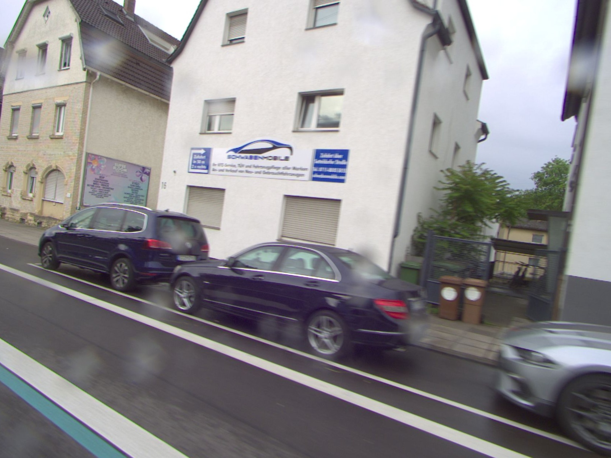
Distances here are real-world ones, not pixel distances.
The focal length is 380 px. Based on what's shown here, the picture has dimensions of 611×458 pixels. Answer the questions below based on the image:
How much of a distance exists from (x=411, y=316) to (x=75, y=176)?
61.6 feet

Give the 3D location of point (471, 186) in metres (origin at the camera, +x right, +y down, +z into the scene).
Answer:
(4.80, -1.19, 11.09)

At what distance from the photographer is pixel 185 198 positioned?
45.1 feet

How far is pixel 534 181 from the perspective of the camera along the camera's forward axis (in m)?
61.9

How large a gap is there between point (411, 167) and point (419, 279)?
2.83 m

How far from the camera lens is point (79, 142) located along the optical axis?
1819 centimetres

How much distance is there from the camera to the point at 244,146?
40.5ft

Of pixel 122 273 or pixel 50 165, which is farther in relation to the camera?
pixel 50 165

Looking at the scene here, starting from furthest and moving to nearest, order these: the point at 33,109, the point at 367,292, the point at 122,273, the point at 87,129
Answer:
the point at 33,109
the point at 87,129
the point at 122,273
the point at 367,292

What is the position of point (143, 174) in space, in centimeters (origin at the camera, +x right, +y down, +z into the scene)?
(-919, -295, 2118)

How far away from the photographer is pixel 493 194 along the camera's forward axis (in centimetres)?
1356

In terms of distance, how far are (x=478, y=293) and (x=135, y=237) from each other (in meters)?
7.23

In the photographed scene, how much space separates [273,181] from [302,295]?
693cm

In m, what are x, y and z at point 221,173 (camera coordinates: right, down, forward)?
(-2.88, -1.80, 12.81)

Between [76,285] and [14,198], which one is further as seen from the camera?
[14,198]

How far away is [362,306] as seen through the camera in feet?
15.6

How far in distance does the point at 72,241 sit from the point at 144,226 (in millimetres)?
2411

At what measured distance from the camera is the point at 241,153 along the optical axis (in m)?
12.3

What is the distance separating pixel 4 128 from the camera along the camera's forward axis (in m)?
23.1

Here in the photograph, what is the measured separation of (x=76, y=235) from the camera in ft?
27.7

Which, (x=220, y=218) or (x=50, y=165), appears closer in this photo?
(x=220, y=218)

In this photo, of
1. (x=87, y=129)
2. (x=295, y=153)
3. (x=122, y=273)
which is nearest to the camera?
(x=122, y=273)

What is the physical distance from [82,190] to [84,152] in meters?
1.80
